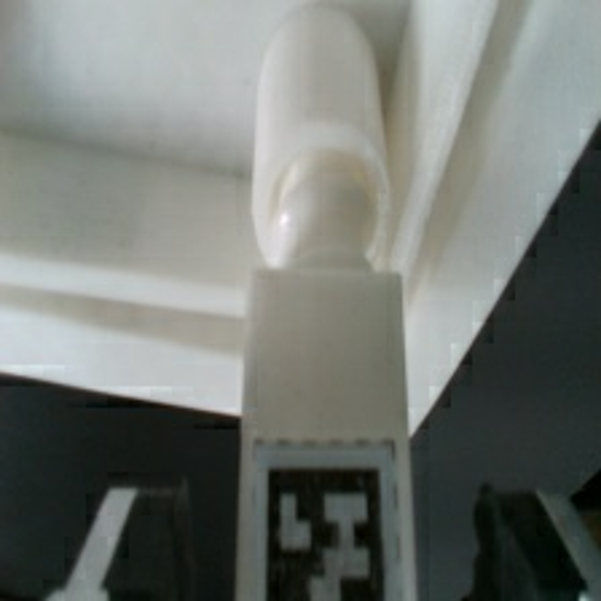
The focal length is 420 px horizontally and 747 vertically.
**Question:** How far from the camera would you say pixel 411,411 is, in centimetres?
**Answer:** 14.3

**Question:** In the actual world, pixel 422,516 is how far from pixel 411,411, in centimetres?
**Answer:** 13.0

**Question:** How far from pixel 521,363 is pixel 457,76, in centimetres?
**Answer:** 12.1

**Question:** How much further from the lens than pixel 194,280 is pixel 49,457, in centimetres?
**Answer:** 9.9

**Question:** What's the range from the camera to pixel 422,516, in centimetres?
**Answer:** 25.7

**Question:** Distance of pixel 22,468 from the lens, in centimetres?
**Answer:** 21.6

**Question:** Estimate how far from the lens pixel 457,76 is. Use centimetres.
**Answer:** 8.8

